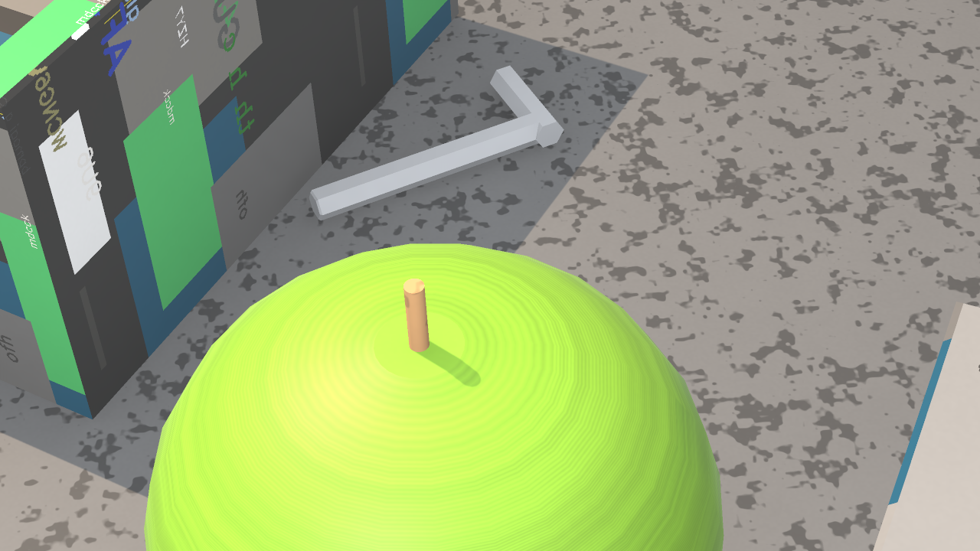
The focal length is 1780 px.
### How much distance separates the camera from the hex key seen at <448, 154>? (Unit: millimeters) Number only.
344

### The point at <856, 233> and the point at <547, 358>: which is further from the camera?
point at <856, 233>

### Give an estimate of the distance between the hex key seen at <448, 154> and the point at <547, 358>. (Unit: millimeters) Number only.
131

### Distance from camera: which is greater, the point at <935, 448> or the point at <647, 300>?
point at <647, 300>

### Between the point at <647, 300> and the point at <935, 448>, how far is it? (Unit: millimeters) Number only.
153

